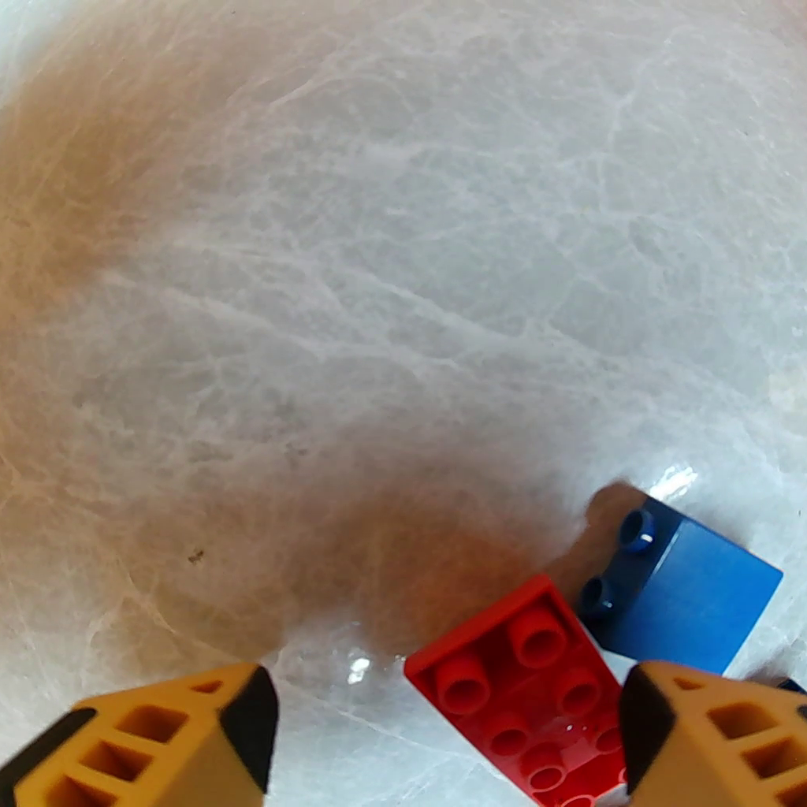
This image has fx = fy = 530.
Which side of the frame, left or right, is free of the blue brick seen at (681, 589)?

Left.

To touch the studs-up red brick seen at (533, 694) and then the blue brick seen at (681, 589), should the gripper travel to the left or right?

Right.

